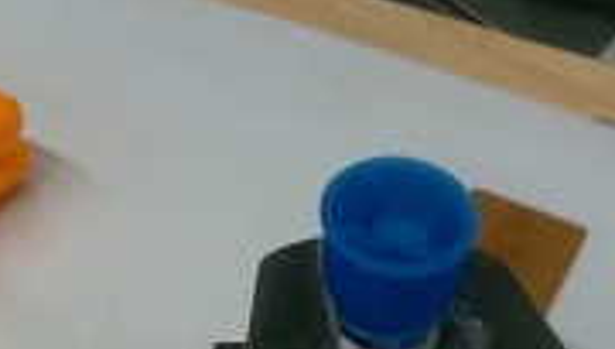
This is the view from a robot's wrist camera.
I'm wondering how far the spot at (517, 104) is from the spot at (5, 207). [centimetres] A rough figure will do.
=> About 27 cm
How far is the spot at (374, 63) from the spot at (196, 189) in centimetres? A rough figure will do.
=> About 14 cm
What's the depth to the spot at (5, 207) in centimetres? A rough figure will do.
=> About 34 cm
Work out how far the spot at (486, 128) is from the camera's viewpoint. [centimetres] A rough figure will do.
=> About 39 cm
